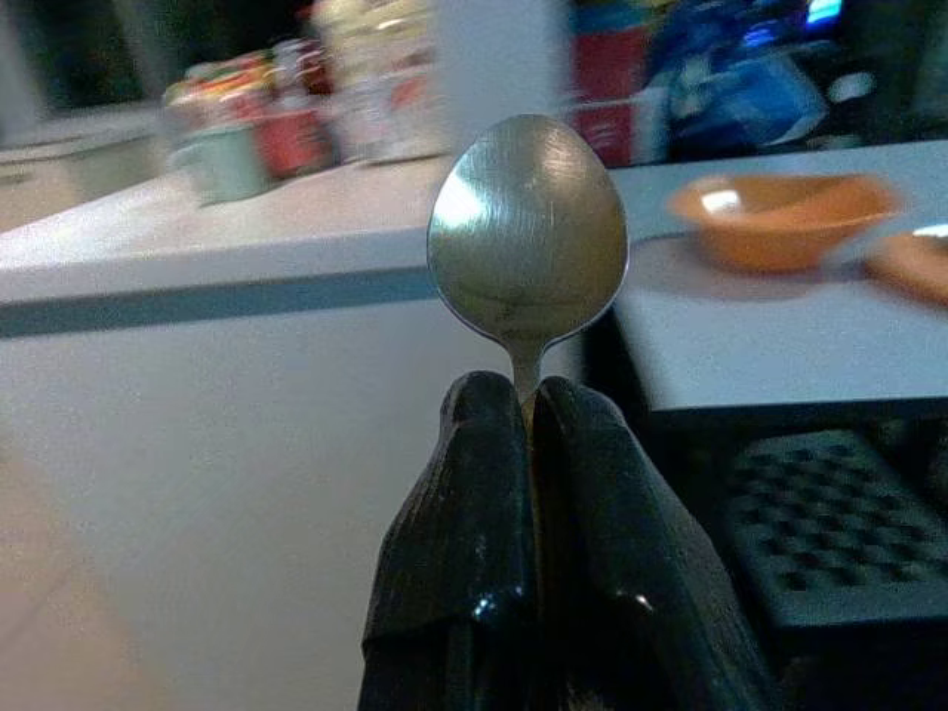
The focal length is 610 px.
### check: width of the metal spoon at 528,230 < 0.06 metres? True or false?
true

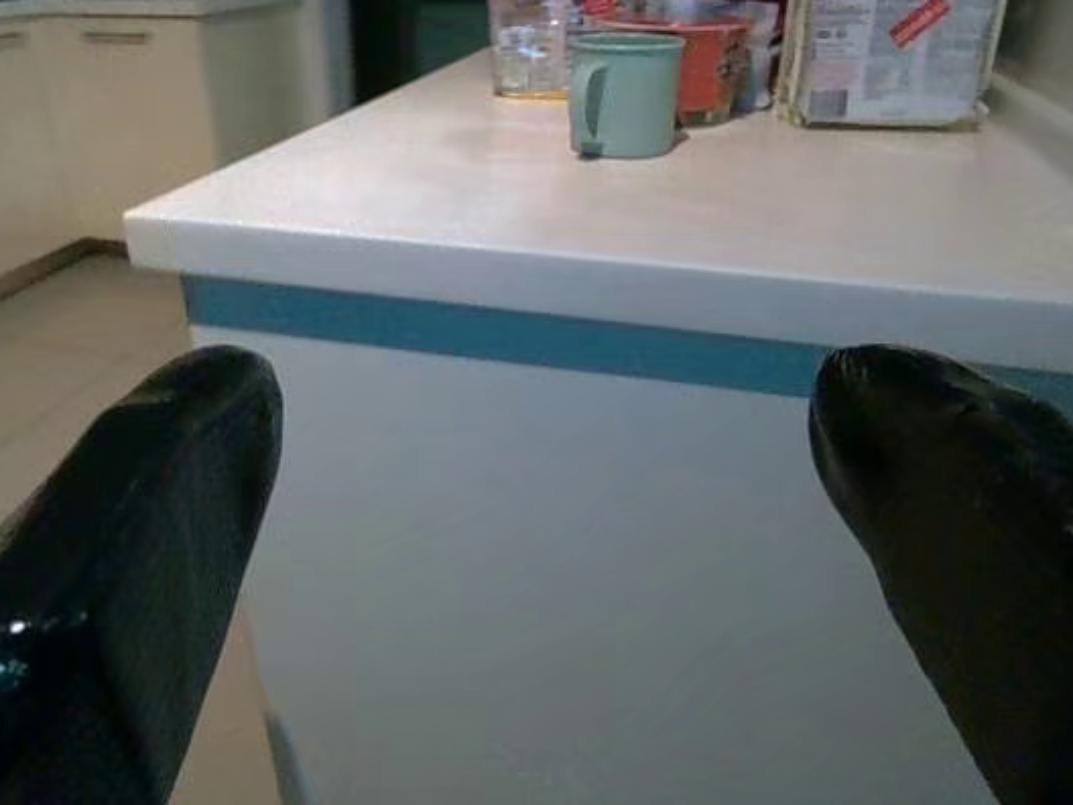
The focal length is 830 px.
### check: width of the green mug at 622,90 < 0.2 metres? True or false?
true

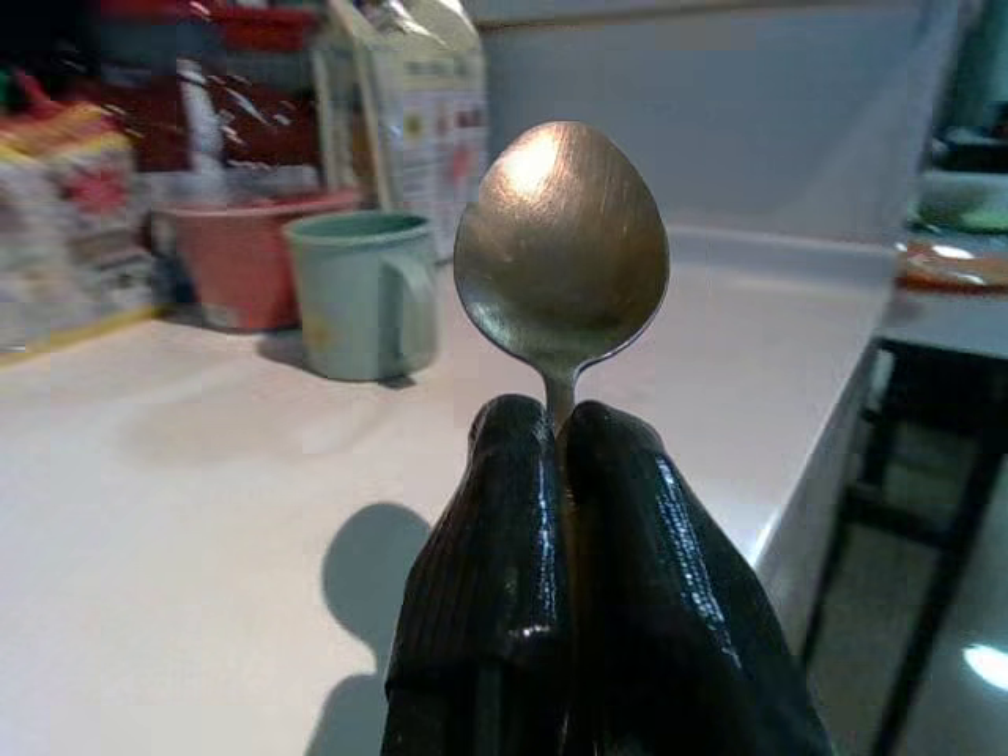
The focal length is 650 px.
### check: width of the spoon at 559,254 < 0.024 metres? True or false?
false

